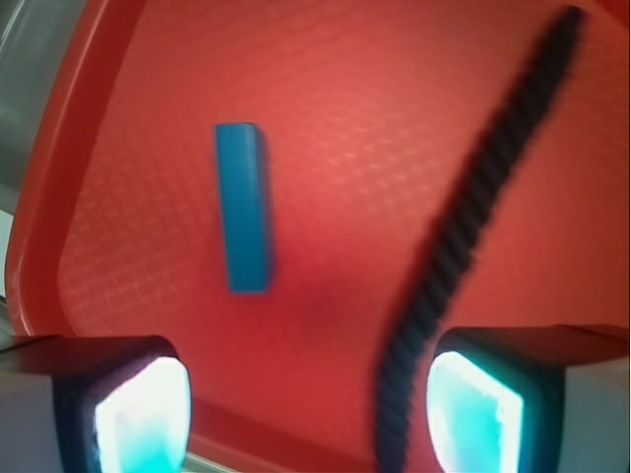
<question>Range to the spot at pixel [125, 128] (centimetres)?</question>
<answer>16.4</answer>
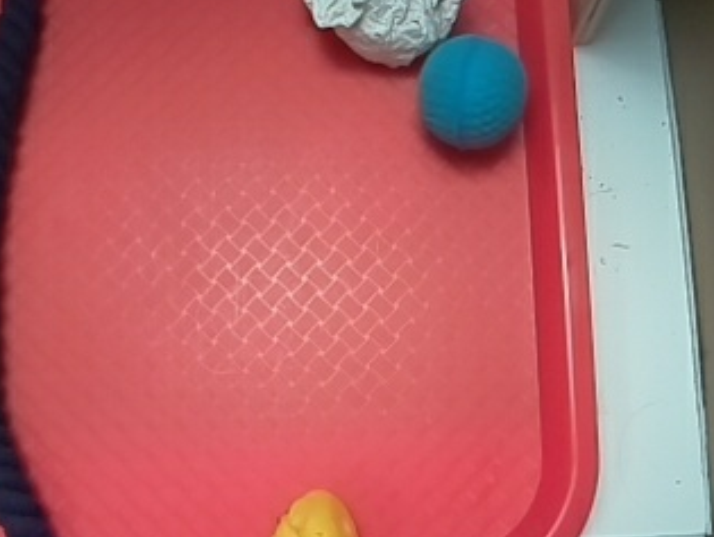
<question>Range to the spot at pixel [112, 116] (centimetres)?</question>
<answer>32.3</answer>
